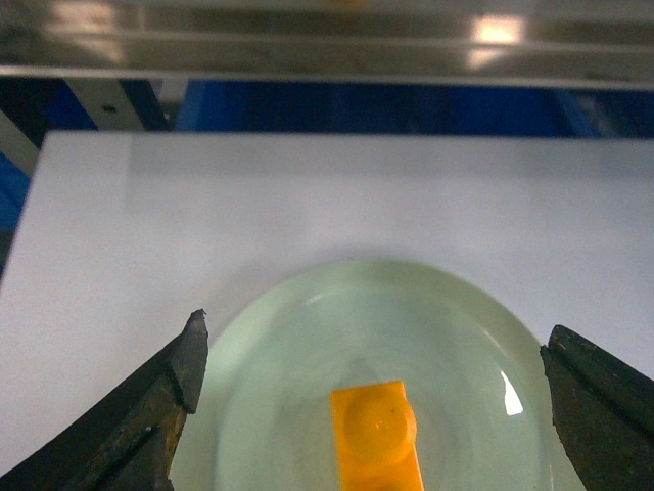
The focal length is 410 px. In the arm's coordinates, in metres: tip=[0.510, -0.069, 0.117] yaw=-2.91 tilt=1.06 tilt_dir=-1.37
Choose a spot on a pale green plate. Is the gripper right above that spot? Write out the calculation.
Pale green plate: at (307, 296)
Spot straight below the gripper: (352, 395)
Offset right in the image ~ -0.019 m
Offset up in the image ~ 0.059 m
Image right, in the arm's axes = (cos(yaw), sin(yaw)) = (cos(-2.91), sin(-2.91)) = (-0.973, -0.230)
Image up, in the arm's axes = (-sin(yaw), cos(yaw)) = (0.230, -0.973)
Move = offset right * image right + offset up * image up = -0.019 * (-0.973, -0.230) + 0.059 * (0.230, -0.973) = (0.032, -0.053) m
Goal = tip + move = (0.510, -0.069) + (0.032, -0.053) = (0.542, -0.122) m
Distance to move = sqrt(0.032**2 + (-0.053)**2) = 0.062 m
Lined up (within 0.02 m)? 0.062 >= 0.02, so no
